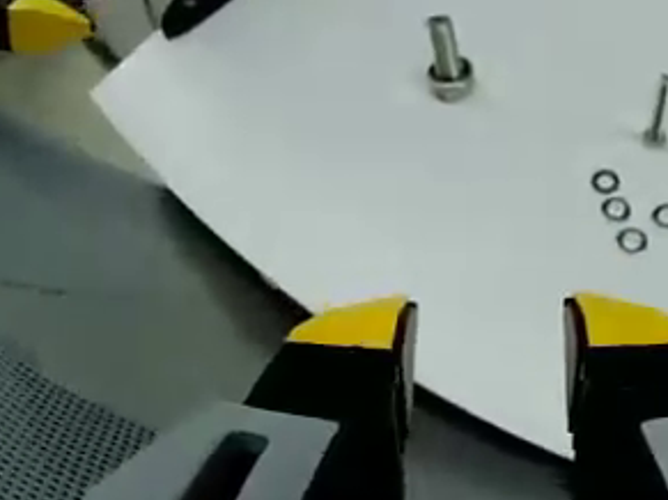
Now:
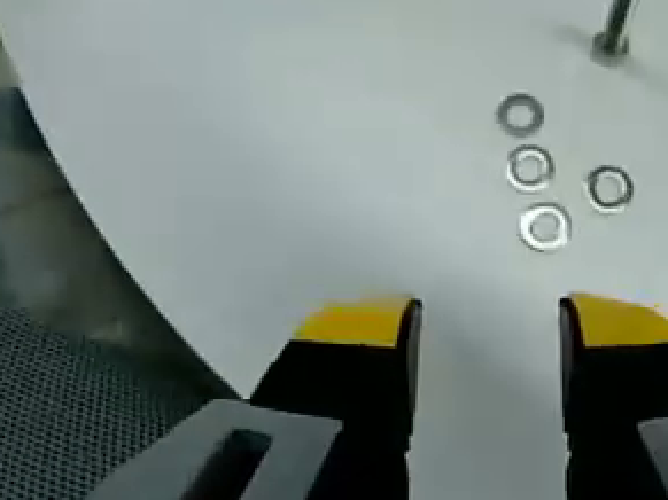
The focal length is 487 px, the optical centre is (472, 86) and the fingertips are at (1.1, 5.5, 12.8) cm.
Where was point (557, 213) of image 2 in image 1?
[637, 234]
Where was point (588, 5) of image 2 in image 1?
[639, 111]
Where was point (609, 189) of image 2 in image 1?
[667, 217]
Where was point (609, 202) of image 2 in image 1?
out of view
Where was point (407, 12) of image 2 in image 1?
[518, 127]
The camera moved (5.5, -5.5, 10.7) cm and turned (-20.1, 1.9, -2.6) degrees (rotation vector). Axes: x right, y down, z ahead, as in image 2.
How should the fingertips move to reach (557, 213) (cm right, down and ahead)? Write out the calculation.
Match in image 1: (637, 234)
Lens distortion: too large to triangulate
Depth ≈ 18.4 cm
Right of the camera ≈ 3.3 cm
Down from the camera ≈ 5.0 cm
From the fingertips = (right, down, depth) − fingertips = (3.3, 5.0, 18.4) − (1.1, 5.5, 12.8) = (2.2, -0.5, 5.6) cm
Between the fingers? no
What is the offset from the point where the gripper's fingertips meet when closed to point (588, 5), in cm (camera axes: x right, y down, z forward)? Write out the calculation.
Match in image 1: (639, 111)
Lens distortion: too large to triangulate
Depth ≈ 22.7 cm
Right of the camera ≈ 5.6 cm
Down from the camera ≈ -3.9 cm
From the fingertips = (right, down, depth) − fingertips = (5.6, -3.9, 22.7) − (1.1, 5.5, 12.8) = (4.5, -9.4, 9.9) cm
Between the fingers? no
